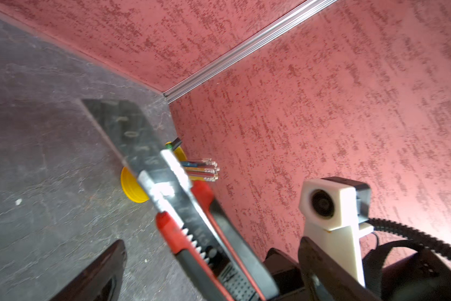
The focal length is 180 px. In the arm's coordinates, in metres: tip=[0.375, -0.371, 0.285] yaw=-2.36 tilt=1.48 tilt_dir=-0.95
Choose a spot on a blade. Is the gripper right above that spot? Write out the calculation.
Blade: pixel (120, 129)
Going straight down, the gripper lands at: (210, 249)
Offset right in the picture ≈ -0.069 m
Offset up in the picture ≈ 0.017 m
Picture right, in the arm's axes = (cos(yaw), sin(yaw)) = (cos(-2.36), sin(-2.36)) = (-0.710, -0.704)
Picture up, in the arm's axes = (-sin(yaw), cos(yaw)) = (0.704, -0.710)
Move = offset right · picture right + offset up · picture up = -0.069 · (-0.710, -0.704) + 0.017 · (0.704, -0.710) = (0.061, 0.037) m
New position = tip + move = (0.375, -0.371) + (0.061, 0.037) = (0.436, -0.334) m
Length of the move = √(0.061² + 0.037²) = 0.071 m
Lined up (within 0.02 m)? 0.071 ≥ 0.02, so no
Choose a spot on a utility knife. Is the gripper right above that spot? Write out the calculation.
Utility knife: pixel (179, 207)
Going straight down, the gripper lands at: (210, 249)
Offset right in the picture ≈ -0.028 m
Offset up in the picture ≈ 0.007 m
Picture right, in the arm's axes = (cos(yaw), sin(yaw)) = (cos(-2.36), sin(-2.36)) = (-0.710, -0.704)
Picture up, in the arm's axes = (-sin(yaw), cos(yaw)) = (0.704, -0.710)
Move = offset right · picture right + offset up · picture up = -0.028 · (-0.710, -0.704) + 0.007 · (0.704, -0.710) = (0.025, 0.015) m
New position = tip + move = (0.375, -0.371) + (0.025, 0.015) = (0.400, -0.356) m
Length of the move = √(0.025² + 0.015²) = 0.029 m
Lined up (within 0.02 m)? 0.029 ≥ 0.02, so no
